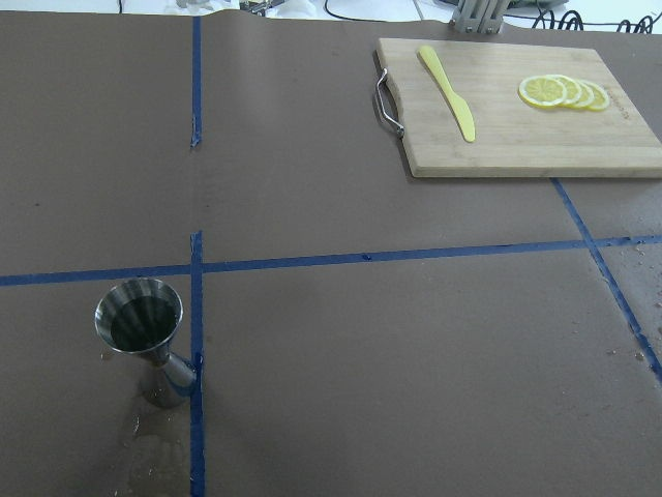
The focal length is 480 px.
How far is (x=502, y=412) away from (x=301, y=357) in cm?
16.9

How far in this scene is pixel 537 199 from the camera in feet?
1.75

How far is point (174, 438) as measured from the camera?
349 millimetres

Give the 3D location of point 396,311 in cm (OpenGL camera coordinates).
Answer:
(5.8, -5.4, -43.1)

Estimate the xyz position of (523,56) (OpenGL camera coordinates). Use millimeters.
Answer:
(264, 267, -659)

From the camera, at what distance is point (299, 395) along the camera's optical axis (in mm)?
378

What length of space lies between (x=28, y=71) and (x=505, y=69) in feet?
1.91

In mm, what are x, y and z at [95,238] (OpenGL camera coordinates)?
(-213, 11, -434)

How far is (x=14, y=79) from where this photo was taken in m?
0.54

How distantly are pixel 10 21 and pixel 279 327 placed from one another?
53.1cm

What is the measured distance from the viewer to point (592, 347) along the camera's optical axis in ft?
1.43

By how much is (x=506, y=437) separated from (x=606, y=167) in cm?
34.9

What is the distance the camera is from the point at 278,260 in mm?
446

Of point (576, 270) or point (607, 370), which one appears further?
point (576, 270)

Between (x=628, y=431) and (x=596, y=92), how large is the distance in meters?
0.44

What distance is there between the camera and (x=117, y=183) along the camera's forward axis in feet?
1.55

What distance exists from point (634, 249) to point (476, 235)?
175 millimetres

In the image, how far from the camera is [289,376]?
386 millimetres

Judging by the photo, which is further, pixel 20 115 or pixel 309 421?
pixel 20 115

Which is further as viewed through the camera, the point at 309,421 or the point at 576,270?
the point at 576,270

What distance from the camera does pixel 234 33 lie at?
633mm

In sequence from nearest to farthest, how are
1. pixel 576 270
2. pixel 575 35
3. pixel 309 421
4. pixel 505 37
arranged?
pixel 309 421 → pixel 576 270 → pixel 505 37 → pixel 575 35

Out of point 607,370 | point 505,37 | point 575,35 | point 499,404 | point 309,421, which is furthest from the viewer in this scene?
point 575,35
